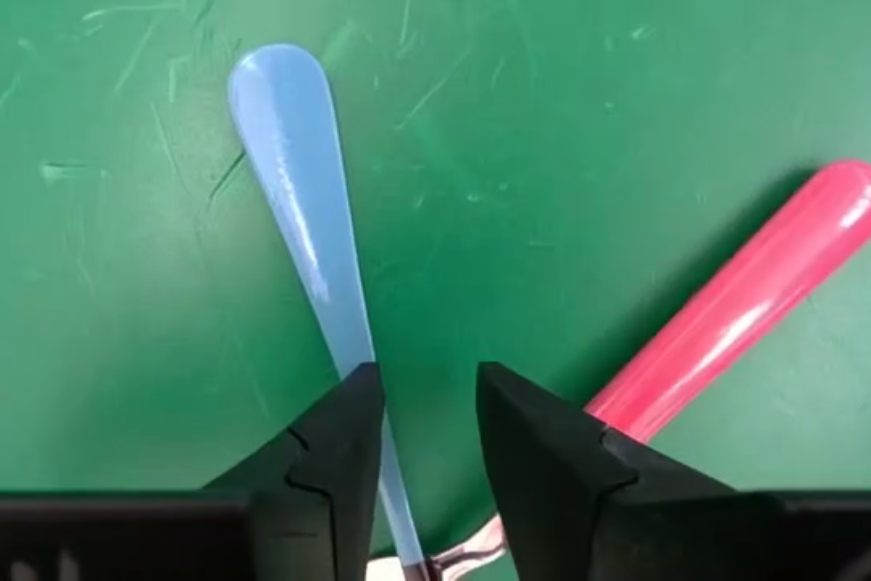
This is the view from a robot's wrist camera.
The horizontal direction the light blue fork at 308,242 must move in the image to reach the pink-red fork at 736,307 is right.
Gripper direction (vertical, image) to get closer to the pink-red fork at 736,307: up.
